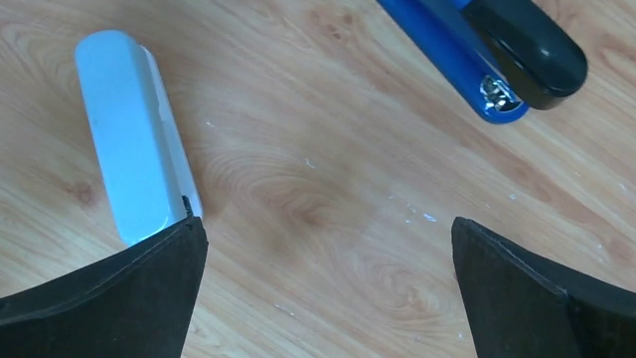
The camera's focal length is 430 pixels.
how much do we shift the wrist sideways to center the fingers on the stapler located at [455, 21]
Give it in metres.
0.061 right
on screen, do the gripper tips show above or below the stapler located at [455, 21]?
below
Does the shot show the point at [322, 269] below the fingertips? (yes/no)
yes
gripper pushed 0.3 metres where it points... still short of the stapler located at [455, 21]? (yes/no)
no
